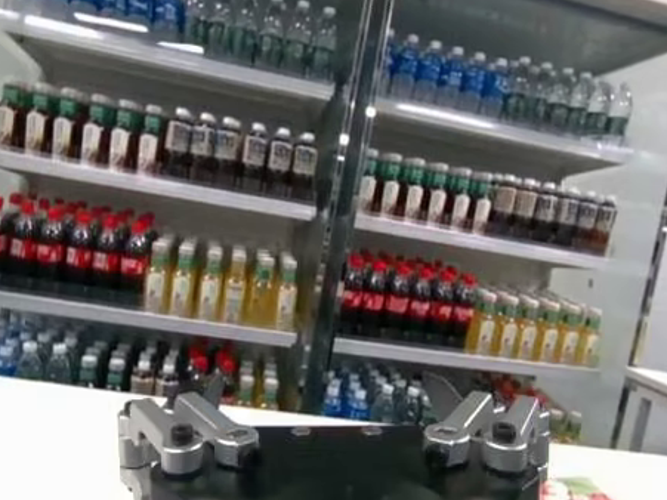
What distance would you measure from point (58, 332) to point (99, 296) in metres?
0.227

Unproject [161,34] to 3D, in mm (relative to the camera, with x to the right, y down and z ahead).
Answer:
(-483, -603, 1347)

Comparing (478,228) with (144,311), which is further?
(478,228)

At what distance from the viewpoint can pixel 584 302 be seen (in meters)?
1.724

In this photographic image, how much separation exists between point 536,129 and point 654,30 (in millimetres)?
428

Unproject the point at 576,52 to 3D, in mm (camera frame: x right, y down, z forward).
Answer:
(813, -664, 1719)

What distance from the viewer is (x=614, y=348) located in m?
1.572

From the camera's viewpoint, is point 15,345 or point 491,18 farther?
point 491,18

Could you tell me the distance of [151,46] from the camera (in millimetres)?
1303

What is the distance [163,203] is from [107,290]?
0.391 metres

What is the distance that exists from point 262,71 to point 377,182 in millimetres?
459

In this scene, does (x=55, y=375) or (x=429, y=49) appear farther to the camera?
(x=429, y=49)

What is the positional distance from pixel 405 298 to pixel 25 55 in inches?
52.78

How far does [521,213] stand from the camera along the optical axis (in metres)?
1.562

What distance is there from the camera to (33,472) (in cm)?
41.8

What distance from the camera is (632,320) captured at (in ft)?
5.025

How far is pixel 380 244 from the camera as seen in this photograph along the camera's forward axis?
5.634 ft

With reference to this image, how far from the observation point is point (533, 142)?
1587 millimetres

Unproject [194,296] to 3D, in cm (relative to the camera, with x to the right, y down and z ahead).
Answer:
(-39.3, 13.1, 134.4)

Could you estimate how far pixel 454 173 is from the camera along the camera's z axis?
1.517 metres

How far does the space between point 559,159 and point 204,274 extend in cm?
126.7
